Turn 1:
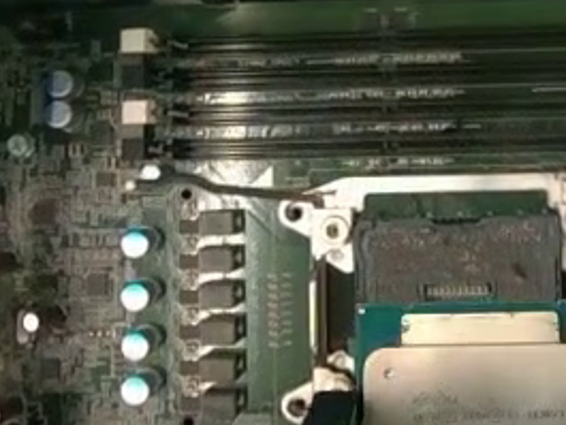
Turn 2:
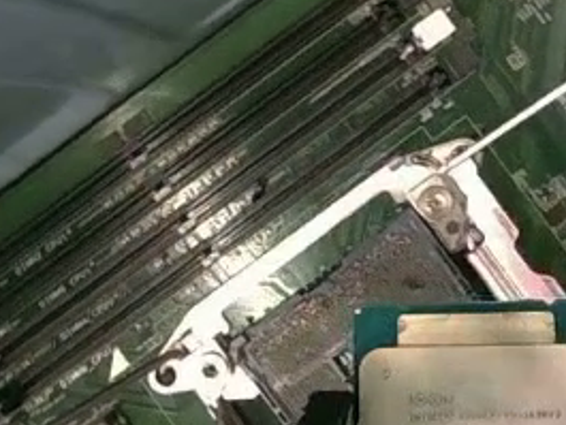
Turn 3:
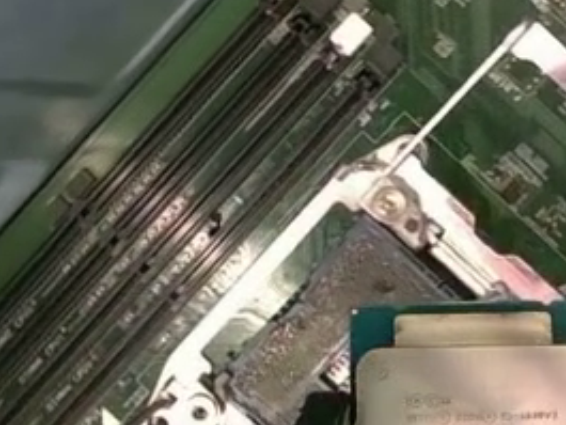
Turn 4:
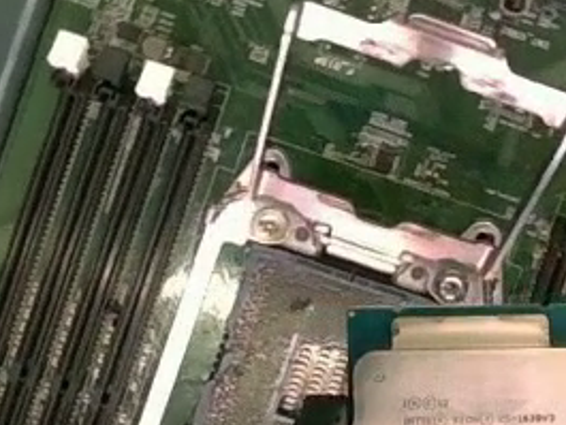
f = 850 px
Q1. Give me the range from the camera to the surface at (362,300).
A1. 21.0 centimetres

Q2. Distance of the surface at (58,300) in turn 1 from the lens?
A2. 26.7 centimetres

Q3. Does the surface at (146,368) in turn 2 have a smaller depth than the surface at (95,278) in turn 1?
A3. Yes

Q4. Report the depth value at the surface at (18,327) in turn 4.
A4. 22.4 centimetres

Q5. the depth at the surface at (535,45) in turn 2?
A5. 20.5 centimetres

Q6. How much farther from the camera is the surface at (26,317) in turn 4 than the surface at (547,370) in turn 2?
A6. 7.2 centimetres

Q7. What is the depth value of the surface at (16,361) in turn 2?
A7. 23.4 centimetres

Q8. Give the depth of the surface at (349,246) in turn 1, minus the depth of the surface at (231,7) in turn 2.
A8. 3.6 centimetres

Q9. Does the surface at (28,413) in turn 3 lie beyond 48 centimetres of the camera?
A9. No

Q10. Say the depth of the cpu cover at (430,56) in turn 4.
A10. 20.3 centimetres

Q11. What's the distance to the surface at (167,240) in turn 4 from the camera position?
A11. 21.6 centimetres

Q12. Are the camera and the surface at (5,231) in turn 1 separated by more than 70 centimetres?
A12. No

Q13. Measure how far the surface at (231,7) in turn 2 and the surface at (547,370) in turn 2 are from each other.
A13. 11.6 centimetres

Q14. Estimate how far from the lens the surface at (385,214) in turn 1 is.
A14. 24.5 centimetres

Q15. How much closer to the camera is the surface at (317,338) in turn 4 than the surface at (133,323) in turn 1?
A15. 4.9 centimetres

